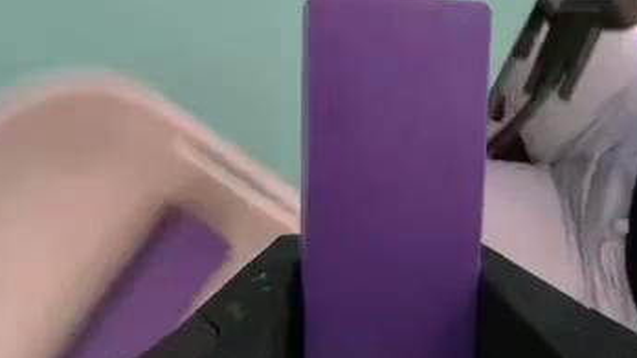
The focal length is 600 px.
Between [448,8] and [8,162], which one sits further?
[8,162]

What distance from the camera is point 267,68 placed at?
8.81 inches

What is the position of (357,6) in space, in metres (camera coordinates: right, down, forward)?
(0.005, -0.023, 0.078)

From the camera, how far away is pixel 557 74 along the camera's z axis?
264 mm

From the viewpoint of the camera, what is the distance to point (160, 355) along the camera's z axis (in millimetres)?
63

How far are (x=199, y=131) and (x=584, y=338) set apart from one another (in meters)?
0.168

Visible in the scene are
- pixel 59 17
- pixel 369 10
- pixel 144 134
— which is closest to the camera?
pixel 369 10

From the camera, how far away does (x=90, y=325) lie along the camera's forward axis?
0.206 m

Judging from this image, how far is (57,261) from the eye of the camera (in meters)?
0.197

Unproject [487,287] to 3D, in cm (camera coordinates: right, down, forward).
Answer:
(2.3, 1.5, 8.1)

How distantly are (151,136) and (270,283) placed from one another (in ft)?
0.450

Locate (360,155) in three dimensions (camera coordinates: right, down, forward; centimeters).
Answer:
(0.6, -0.3, 8.1)

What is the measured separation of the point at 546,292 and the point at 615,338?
1.3 centimetres

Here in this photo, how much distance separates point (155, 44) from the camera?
0.200 m

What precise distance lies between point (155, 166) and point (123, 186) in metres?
0.013

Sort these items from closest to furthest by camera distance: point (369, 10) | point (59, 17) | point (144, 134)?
point (369, 10), point (59, 17), point (144, 134)

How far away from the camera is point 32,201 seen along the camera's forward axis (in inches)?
7.45

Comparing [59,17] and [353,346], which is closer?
[353,346]

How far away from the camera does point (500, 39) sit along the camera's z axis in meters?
0.282

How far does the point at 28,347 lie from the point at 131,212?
0.181ft

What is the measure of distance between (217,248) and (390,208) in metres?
0.147

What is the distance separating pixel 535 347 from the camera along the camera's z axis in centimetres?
6.7

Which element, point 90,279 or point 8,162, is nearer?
point 8,162
